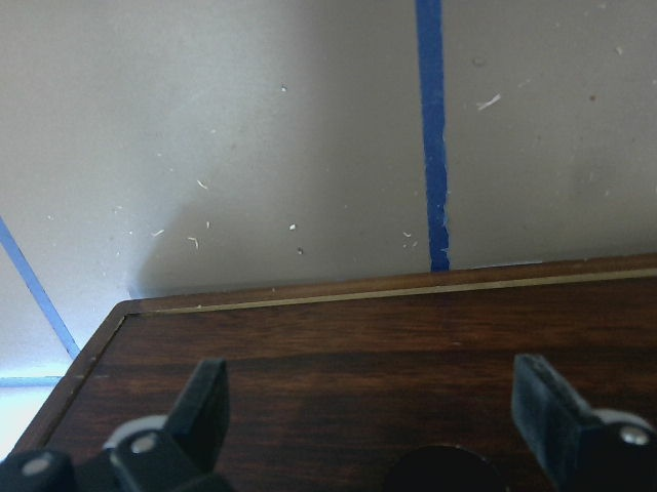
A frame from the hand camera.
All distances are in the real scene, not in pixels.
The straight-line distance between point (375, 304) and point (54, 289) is 0.188 m.
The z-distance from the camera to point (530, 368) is 0.132 m.
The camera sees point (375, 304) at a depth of 0.232 m.
